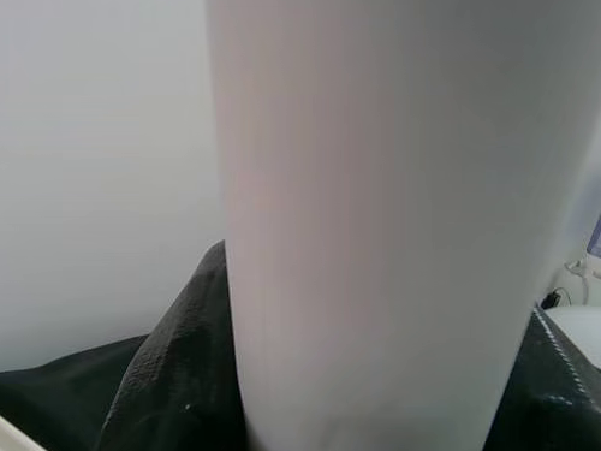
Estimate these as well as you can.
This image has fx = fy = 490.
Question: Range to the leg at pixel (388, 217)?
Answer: 5.4 cm, roughly.

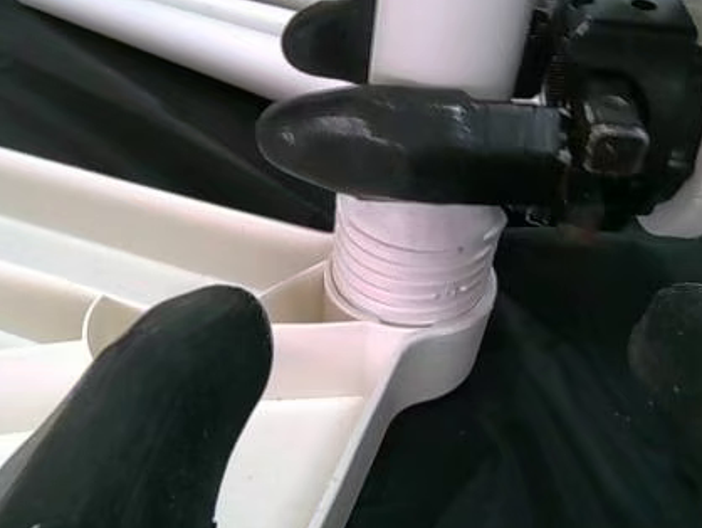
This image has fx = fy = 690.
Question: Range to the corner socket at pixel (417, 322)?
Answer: 20.9 cm, roughly.

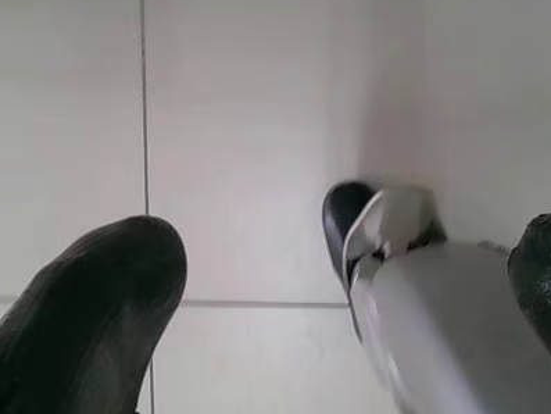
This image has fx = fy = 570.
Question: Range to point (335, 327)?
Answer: 66.1 cm, roughly.

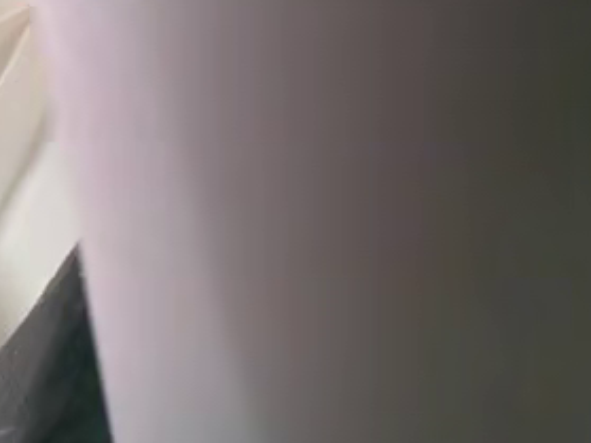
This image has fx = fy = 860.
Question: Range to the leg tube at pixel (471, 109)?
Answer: 4.6 cm, roughly.

